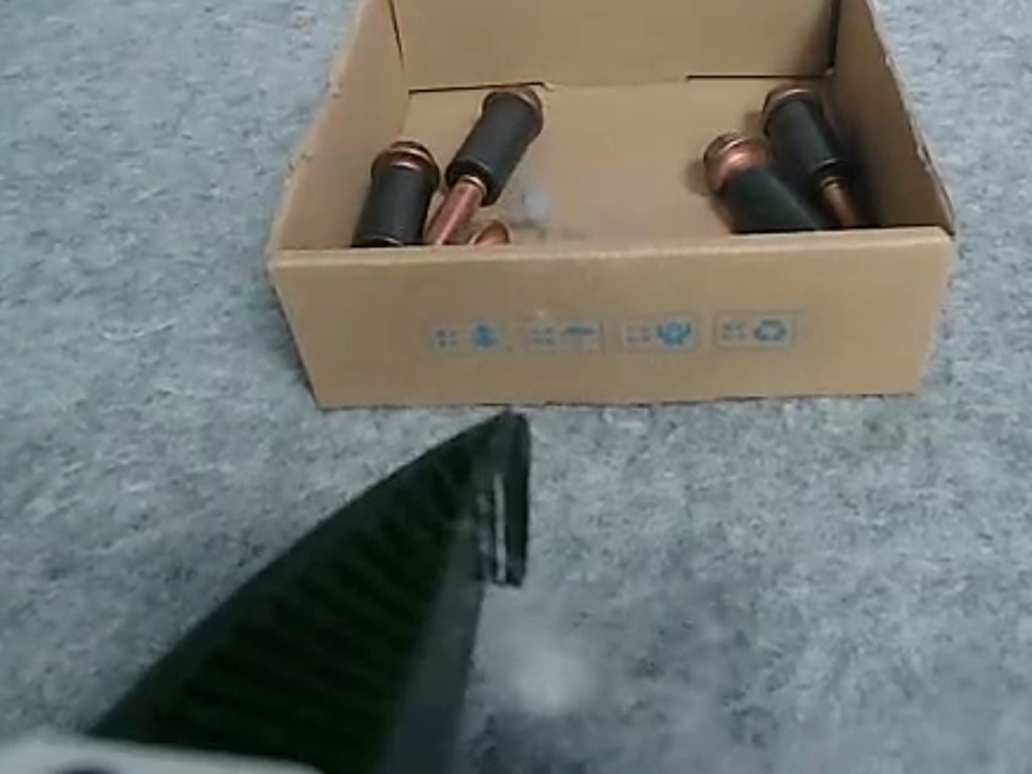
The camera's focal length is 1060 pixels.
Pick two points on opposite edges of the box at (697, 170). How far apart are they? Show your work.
Physical size: about 15.6 cm
Opposite edges: (286, 185), (930, 162)
Apparent size = sqrt((930 - 286)^2 + (185 - 162)^2) = 644 px
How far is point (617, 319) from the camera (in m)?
0.25
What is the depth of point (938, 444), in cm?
25.3
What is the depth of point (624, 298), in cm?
24.2
